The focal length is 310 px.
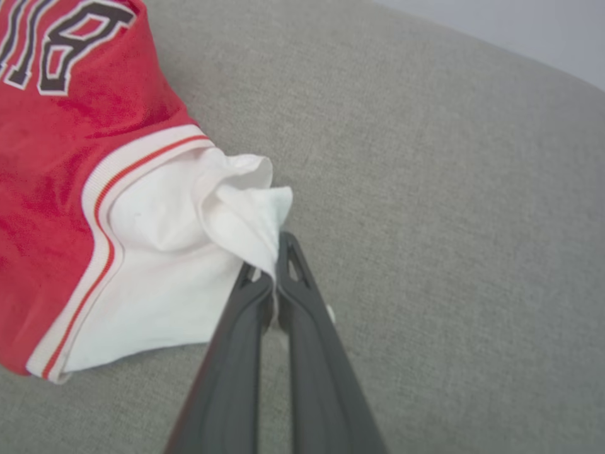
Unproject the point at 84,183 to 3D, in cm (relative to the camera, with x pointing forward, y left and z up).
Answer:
(13.4, 10.3, 2.1)

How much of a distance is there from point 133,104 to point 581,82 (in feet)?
1.372

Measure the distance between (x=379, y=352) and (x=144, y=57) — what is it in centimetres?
19.9

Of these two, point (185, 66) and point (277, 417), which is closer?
point (277, 417)

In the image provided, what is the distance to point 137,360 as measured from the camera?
0.143m

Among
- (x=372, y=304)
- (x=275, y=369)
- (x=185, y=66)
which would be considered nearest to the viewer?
(x=275, y=369)

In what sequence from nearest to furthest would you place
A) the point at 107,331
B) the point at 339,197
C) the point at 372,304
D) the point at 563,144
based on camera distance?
the point at 107,331
the point at 372,304
the point at 339,197
the point at 563,144

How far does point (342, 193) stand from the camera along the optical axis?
0.196m

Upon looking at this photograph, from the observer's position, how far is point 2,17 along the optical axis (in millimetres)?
147

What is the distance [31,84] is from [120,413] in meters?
0.177

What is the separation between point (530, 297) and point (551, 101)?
0.202 metres

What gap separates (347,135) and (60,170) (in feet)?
0.563

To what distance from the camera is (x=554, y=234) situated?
0.712 feet

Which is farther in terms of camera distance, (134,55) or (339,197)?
(339,197)

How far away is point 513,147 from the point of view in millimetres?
245

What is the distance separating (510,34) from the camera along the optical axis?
462 millimetres

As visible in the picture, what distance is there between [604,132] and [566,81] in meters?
0.070

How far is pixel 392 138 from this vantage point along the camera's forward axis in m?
0.222

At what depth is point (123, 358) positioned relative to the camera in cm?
14.3

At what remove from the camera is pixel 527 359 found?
179 millimetres

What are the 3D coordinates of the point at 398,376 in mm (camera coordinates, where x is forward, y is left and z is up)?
(164, -49, -77)

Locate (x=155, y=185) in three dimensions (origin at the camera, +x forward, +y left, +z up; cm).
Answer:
(13.2, 6.6, 1.9)

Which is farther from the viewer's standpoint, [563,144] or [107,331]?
[563,144]
